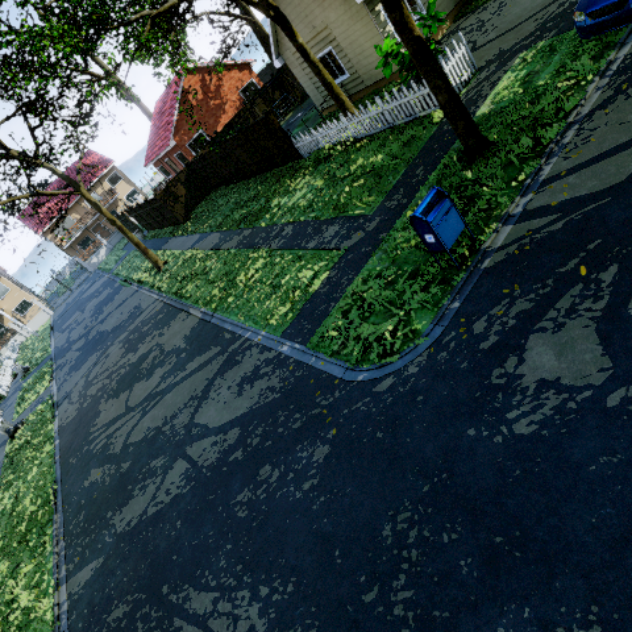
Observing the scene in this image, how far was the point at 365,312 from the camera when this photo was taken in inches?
329

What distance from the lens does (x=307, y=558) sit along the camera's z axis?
5.54 metres

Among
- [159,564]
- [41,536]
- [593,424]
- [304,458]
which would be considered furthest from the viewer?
[41,536]

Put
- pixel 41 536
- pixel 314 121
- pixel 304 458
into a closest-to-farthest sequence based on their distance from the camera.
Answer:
pixel 304 458
pixel 41 536
pixel 314 121

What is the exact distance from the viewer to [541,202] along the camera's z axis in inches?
281

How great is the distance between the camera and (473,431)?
518cm

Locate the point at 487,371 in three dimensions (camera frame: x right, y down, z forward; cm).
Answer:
(231, 76, 561)

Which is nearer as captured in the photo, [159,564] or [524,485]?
[524,485]

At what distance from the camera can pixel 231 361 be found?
35.7 feet

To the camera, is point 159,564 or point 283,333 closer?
point 159,564

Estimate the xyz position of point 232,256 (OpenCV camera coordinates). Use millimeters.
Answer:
(-3256, -2331, 16562)

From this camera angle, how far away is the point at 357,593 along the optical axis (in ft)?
15.8

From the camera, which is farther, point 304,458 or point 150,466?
point 150,466

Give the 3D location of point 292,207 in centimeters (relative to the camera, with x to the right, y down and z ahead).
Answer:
(-83, -395, 1543)

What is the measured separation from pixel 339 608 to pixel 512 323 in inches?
168

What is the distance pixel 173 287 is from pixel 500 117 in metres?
15.1

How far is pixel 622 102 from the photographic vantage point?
295 inches

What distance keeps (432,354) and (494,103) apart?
25.2 ft

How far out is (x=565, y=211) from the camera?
662cm

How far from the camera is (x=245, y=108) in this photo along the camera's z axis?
2940cm

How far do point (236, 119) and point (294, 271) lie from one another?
71.3 feet

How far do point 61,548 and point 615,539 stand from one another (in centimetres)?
1161

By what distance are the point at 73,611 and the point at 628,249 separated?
37.3 feet
